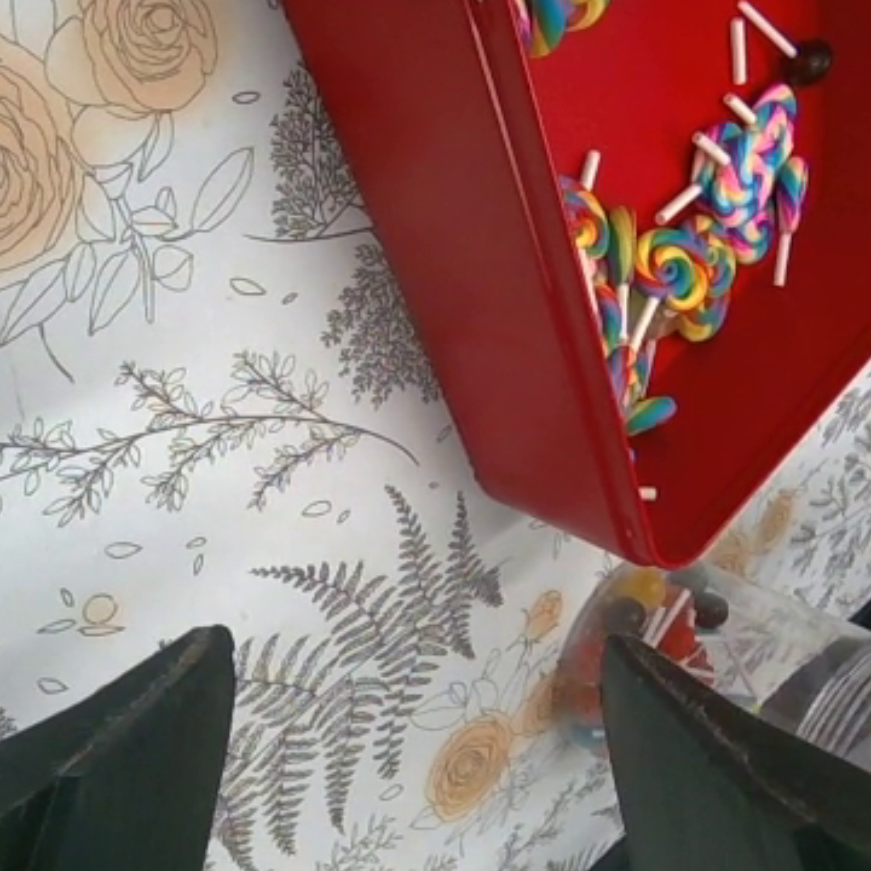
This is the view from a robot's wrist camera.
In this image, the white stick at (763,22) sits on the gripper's right.
